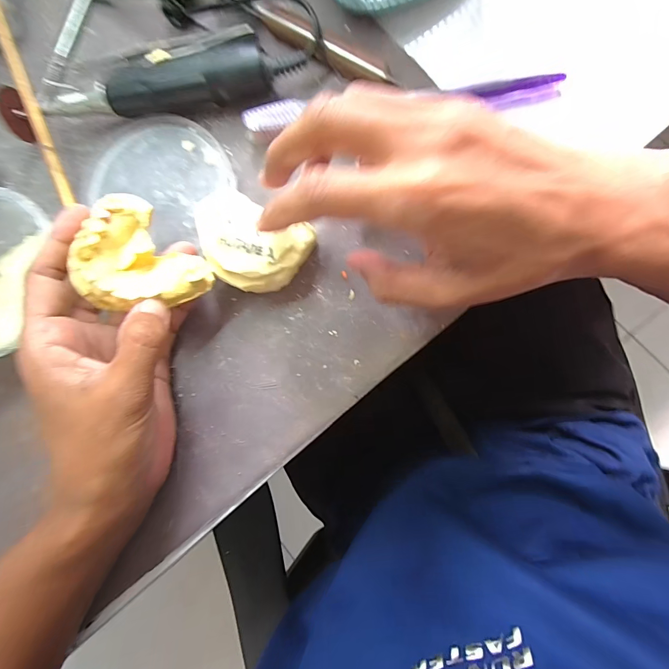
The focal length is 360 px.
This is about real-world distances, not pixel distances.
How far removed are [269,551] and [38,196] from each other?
370mm

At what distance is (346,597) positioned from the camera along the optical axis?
0.857 feet

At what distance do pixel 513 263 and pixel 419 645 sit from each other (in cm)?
23.2

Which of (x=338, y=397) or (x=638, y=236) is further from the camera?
(x=338, y=397)

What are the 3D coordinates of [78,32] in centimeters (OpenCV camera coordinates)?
(-18.3, -21.5, 26.6)

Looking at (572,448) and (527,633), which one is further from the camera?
(572,448)

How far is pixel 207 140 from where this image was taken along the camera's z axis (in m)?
0.244

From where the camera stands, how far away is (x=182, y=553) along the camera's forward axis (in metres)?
0.233

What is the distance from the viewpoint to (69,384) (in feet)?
0.578

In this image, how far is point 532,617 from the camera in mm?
203

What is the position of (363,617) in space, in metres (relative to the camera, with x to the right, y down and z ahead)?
(0.019, 0.193, 0.246)

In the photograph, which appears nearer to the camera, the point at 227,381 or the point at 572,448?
the point at 227,381

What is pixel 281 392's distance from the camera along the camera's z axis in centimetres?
22.9

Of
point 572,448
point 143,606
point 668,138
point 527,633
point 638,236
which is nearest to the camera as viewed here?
point 638,236

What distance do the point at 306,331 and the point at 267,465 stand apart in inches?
3.40

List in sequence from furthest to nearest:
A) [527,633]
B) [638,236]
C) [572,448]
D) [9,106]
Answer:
[572,448], [9,106], [527,633], [638,236]

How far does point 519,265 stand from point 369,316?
0.303 ft

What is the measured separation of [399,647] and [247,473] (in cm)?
14.3

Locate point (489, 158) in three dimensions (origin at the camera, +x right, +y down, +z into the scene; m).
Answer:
(0.060, -0.067, 0.139)

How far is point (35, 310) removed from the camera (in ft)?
0.619

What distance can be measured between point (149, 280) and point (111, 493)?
4.29 inches

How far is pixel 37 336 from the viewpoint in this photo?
180 mm

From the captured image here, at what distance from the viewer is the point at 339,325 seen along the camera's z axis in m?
0.225
